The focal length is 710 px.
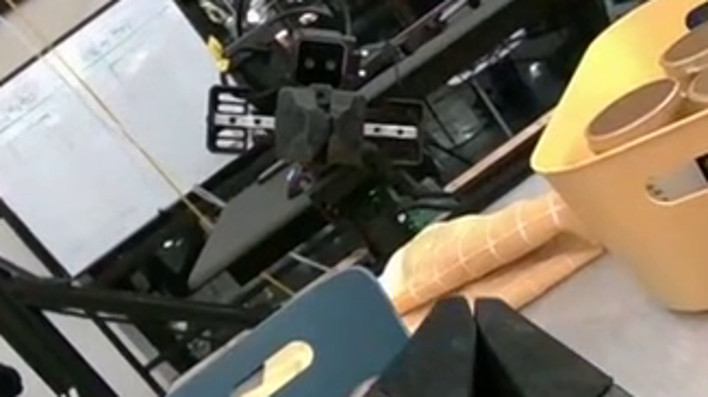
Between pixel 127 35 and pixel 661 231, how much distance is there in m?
2.950

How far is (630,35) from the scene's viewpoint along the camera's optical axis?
21.61 inches

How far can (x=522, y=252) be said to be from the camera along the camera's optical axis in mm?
528

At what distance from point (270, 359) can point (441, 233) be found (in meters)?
0.200

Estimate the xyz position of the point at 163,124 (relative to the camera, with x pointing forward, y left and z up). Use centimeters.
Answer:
(306.3, 80.1, 31.5)

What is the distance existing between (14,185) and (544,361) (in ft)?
10.811

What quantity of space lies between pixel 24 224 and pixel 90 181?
1.083ft

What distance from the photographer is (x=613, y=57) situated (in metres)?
0.536

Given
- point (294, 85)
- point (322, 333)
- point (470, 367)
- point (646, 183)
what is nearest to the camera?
point (470, 367)

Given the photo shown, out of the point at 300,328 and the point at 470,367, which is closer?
the point at 470,367

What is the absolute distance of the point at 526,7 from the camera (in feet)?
3.840

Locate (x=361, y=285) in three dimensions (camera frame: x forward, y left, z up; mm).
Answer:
(441, -6, -54)

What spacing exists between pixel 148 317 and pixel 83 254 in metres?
2.491

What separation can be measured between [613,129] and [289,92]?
280mm

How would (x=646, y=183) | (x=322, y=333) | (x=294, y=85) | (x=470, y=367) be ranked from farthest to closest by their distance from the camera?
(x=294, y=85), (x=322, y=333), (x=646, y=183), (x=470, y=367)

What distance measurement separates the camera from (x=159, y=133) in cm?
306.6

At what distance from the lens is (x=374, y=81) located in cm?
121.1

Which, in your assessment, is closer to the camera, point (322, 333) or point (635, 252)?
point (635, 252)

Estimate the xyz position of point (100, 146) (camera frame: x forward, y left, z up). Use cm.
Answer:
(305.6, 106.2, 22.1)

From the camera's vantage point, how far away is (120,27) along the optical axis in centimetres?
299.7

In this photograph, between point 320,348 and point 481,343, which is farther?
point 320,348

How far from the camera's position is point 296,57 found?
0.615 m

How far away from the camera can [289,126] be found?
0.570m
